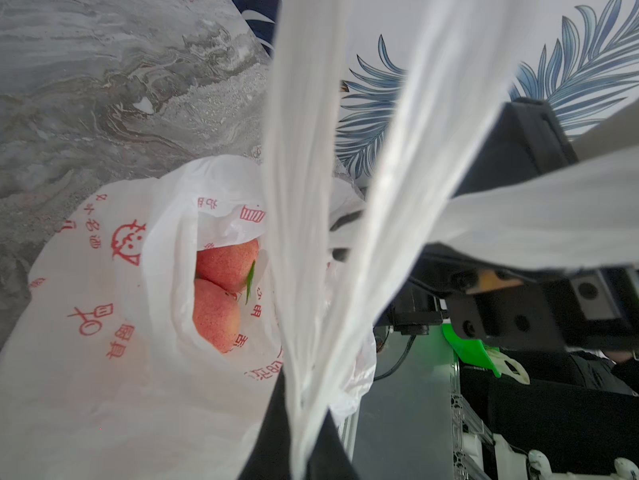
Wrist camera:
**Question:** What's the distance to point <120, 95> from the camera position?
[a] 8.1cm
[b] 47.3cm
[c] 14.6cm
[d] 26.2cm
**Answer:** d

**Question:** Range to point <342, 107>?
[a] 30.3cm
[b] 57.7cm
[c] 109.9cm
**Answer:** b

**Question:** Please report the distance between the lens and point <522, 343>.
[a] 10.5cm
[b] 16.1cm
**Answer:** b

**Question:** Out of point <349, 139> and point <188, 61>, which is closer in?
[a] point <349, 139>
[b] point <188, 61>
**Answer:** b

